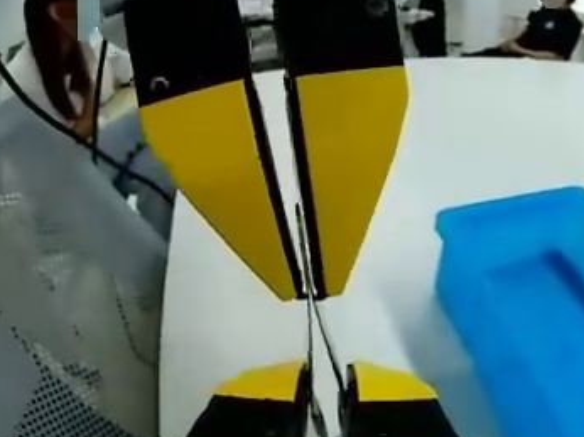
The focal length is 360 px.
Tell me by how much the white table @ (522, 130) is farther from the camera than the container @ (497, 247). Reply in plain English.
Estimated 6.9 inches.
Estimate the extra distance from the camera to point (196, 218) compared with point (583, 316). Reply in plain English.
5.0 inches behind.
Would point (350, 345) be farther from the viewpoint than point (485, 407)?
yes
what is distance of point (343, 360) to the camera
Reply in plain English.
Point (343, 360) sits about 6.8 inches away.
